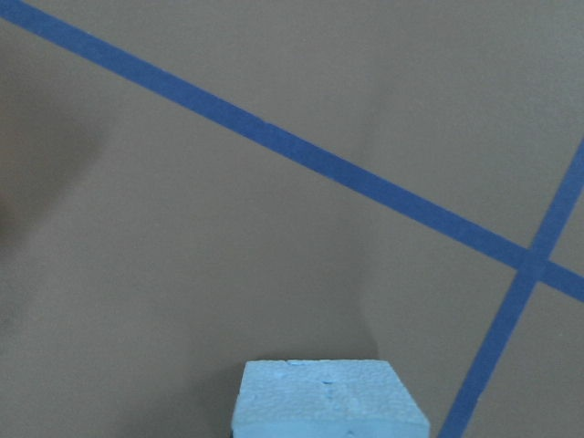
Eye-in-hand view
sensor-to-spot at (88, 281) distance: 17.9cm
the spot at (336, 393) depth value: 14.1cm
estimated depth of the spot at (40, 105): 17.7cm
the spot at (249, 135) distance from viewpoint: 18.0cm
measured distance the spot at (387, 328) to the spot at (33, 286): 15.2cm
